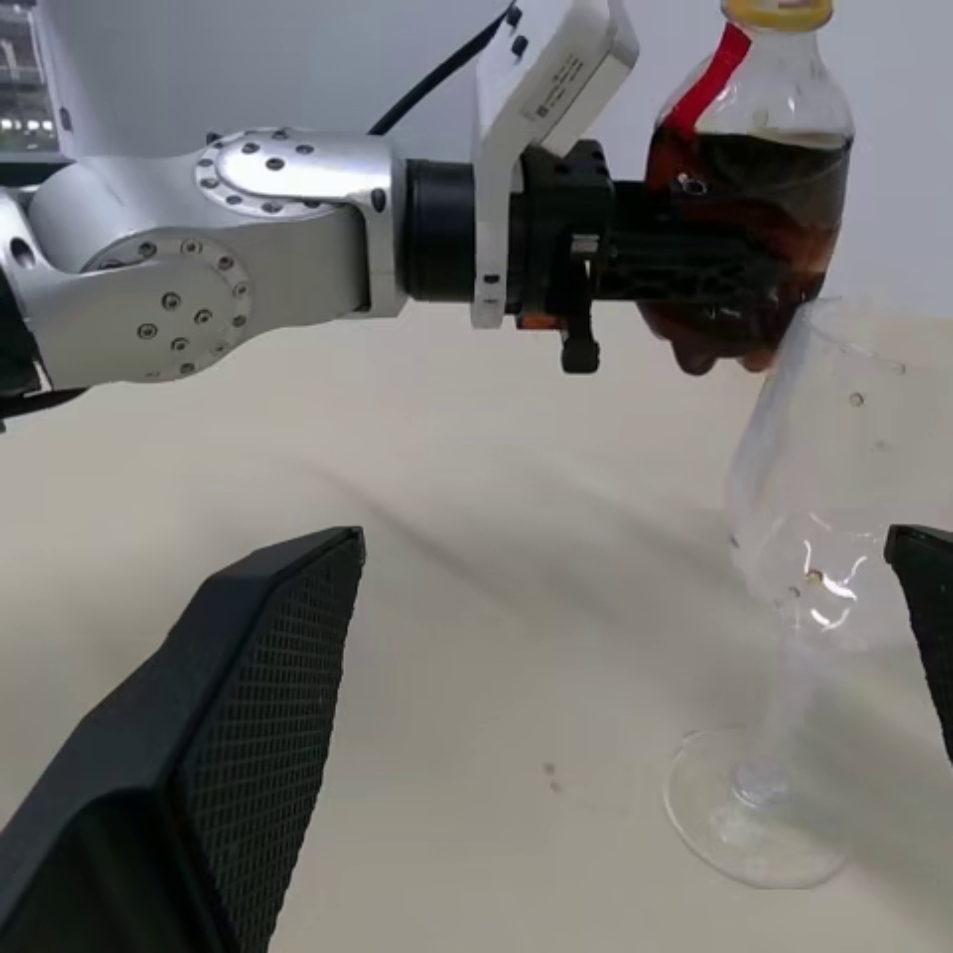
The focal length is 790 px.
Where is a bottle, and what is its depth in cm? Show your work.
Location: (751, 139)
Edge pixels: (645, 184), (844, 190)
Size in the image = sqrt((844 - 645)^2 + (190 - 184)^2) = 199 px
Actual size ≈ 6.9 cm
Depth = focal length * actual size / size in the image = 790 * 6.9 / 199 = 27.4 cm
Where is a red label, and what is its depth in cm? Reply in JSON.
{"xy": [735, 48], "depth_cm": 24.7}
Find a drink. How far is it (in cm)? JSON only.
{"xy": [779, 187], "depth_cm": 26.4}
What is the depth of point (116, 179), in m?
0.23
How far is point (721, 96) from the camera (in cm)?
25.2
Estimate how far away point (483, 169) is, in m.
0.25
